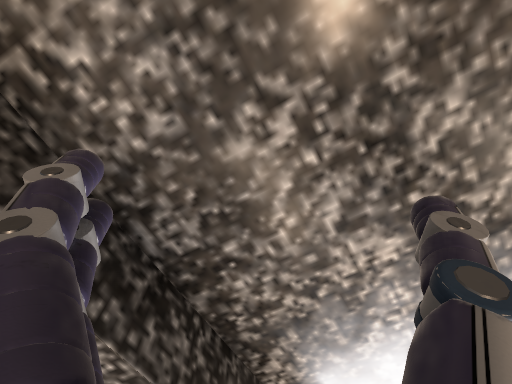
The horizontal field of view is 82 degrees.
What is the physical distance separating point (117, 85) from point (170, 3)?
45 millimetres

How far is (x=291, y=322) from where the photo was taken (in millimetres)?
214

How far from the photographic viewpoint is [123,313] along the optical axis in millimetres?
151

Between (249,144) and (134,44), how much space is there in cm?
7.0

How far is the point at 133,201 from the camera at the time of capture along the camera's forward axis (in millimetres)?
170

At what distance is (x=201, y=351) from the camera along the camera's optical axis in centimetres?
19.4

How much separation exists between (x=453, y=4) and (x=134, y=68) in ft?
0.474

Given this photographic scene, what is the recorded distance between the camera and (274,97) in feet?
0.470

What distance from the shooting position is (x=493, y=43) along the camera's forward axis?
0.132m

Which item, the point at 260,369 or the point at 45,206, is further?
the point at 260,369

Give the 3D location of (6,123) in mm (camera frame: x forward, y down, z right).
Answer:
(139, -33, -119)

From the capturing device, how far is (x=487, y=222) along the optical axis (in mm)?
174

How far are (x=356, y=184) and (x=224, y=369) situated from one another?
0.159 m

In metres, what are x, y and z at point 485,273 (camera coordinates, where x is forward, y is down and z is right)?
(0.078, 0.022, 0.061)

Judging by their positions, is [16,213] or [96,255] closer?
[16,213]

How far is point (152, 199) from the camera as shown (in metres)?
0.169

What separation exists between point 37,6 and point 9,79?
3.8 centimetres

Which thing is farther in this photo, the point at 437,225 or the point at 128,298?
the point at 128,298

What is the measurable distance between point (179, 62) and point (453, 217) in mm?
132

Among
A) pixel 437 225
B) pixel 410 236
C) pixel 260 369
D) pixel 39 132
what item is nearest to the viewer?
pixel 437 225

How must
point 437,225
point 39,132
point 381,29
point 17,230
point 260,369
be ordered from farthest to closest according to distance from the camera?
point 260,369 > point 39,132 > point 381,29 > point 437,225 > point 17,230

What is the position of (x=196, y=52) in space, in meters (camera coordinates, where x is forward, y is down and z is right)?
(0.135, -0.064, -0.027)

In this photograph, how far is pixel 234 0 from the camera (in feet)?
0.412
